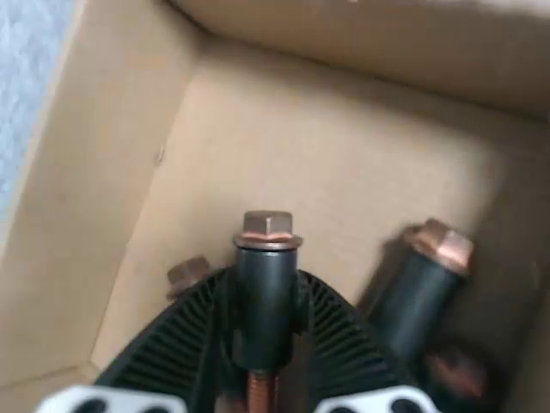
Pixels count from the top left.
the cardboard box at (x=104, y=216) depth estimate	15 centimetres
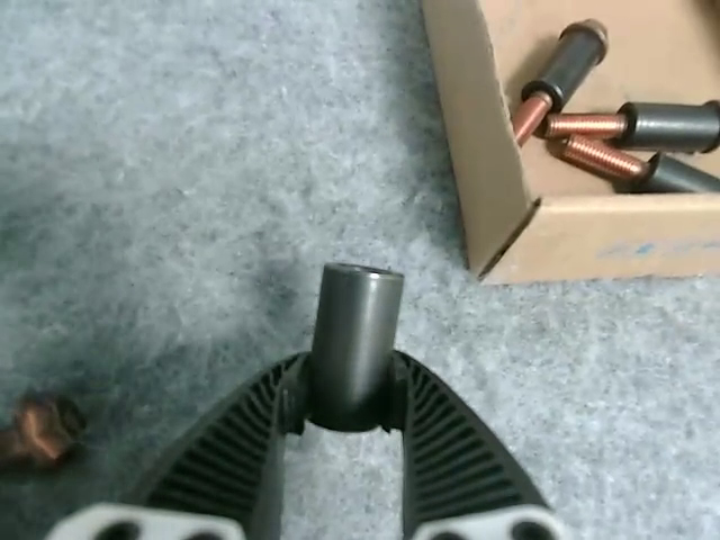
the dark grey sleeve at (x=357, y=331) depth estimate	11 centimetres
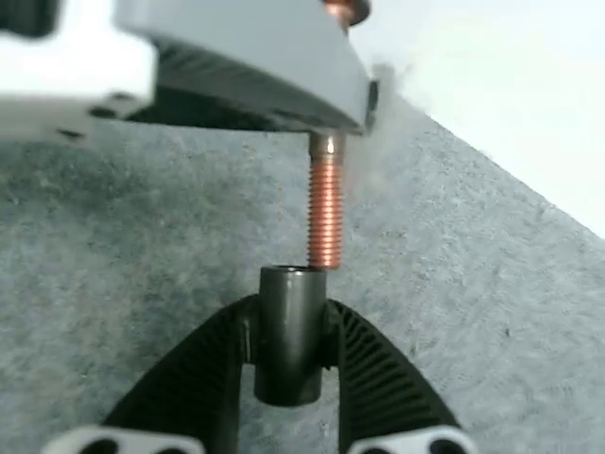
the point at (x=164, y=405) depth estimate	8 centimetres
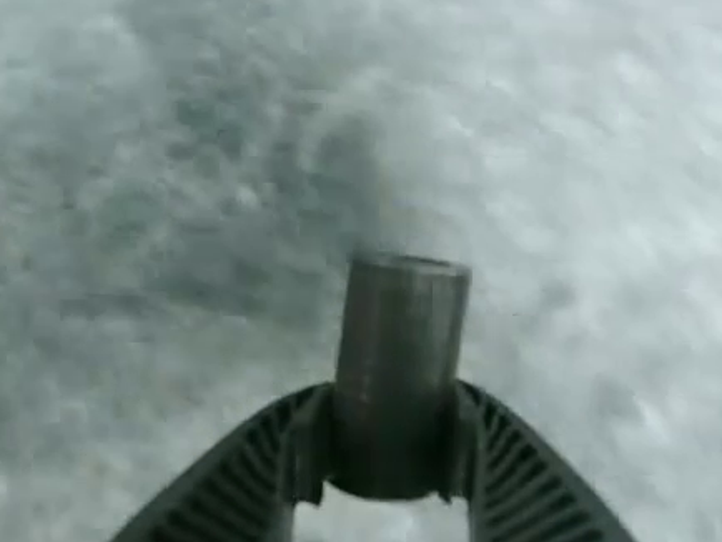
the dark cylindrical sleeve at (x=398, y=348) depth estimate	12 centimetres
